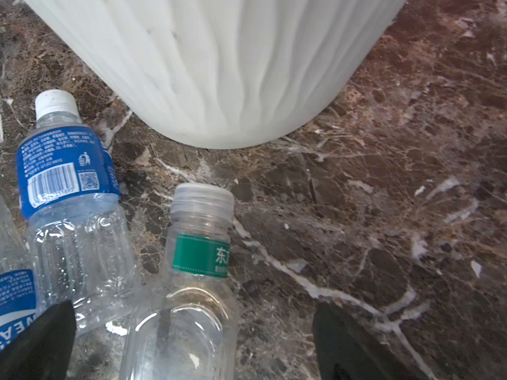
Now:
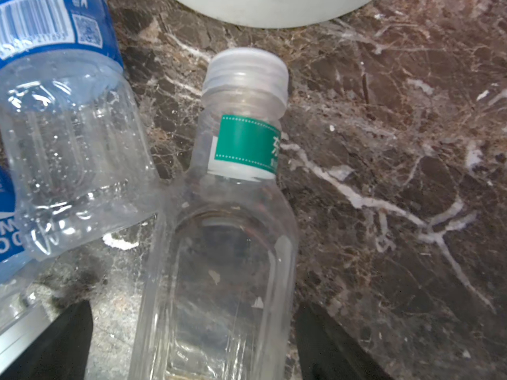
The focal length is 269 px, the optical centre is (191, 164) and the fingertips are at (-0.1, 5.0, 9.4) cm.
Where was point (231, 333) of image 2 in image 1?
out of view
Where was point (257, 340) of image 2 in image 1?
out of view
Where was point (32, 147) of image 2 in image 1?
[48, 267]
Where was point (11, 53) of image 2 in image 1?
[39, 204]
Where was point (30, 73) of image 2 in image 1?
[50, 216]
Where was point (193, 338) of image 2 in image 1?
out of view
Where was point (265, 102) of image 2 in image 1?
[212, 222]
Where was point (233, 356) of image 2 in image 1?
out of view
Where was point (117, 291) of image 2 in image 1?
[115, 372]
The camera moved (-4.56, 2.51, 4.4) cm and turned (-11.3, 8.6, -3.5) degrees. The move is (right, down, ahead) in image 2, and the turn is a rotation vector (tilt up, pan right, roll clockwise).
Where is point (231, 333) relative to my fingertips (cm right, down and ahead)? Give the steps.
In image 1: out of view, so can't triangulate
Depth by eye ≈ 9.9 cm
Right of the camera ≈ 1.5 cm
Down from the camera ≈ 5.8 cm
Offset = (right, down, depth) - fingertips = (1.5, 5.8, 9.9) - (-0.1, 5.0, 9.4) = (1.6, 0.8, 0.5) cm
Between the fingers? yes
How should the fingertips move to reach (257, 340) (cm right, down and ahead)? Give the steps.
In image 1: out of view, so can't triangulate
Depth by eye ≈ 9.8 cm
Right of the camera ≈ 2.4 cm
Down from the camera ≈ 6.0 cm
Offset = (right, down, depth) - fingertips = (2.4, 6.0, 9.8) - (-0.1, 5.0, 9.4) = (2.5, 1.0, 0.4) cm
Between the fingers? maybe
